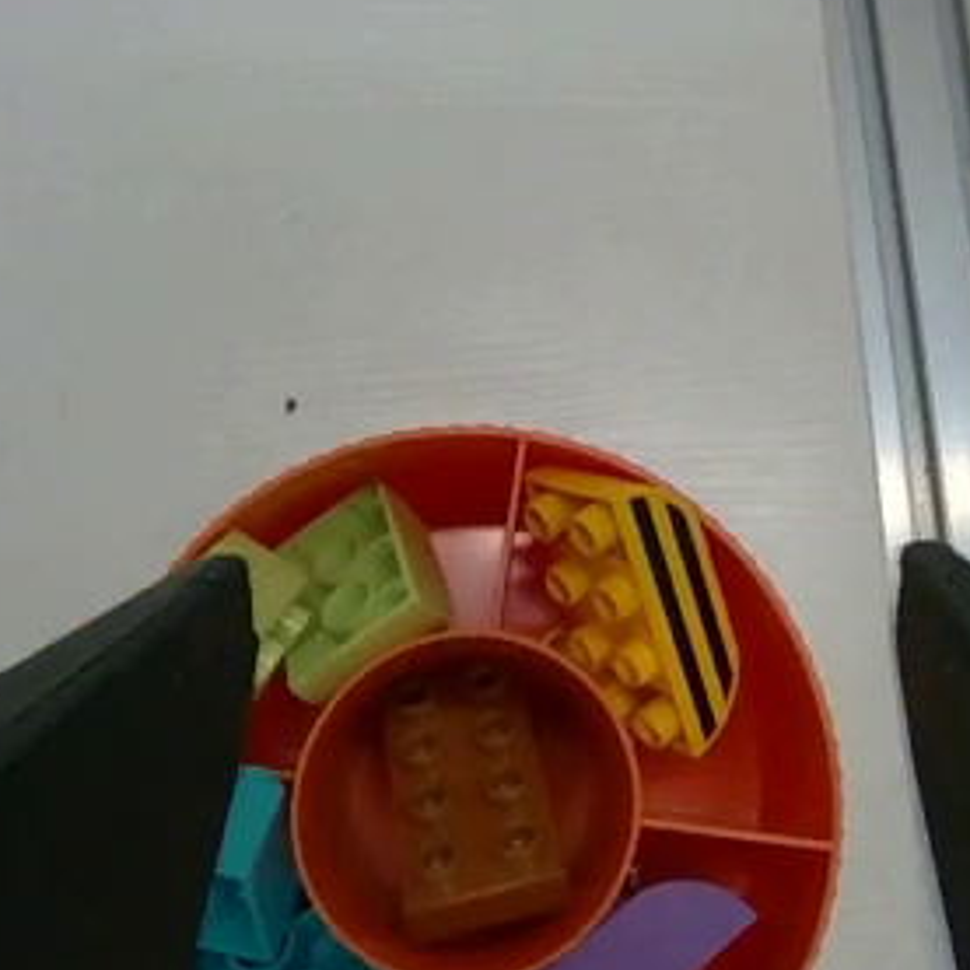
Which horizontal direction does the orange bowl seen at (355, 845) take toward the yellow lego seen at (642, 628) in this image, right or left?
Right

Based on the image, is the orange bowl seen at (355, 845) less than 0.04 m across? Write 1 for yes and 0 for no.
0

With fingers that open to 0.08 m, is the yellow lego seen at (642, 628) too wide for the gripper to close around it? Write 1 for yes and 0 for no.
0

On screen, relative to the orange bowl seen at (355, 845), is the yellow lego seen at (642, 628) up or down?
Up

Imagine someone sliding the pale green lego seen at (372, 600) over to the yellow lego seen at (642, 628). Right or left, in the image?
Right

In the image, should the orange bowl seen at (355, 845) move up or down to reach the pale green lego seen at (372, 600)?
Up

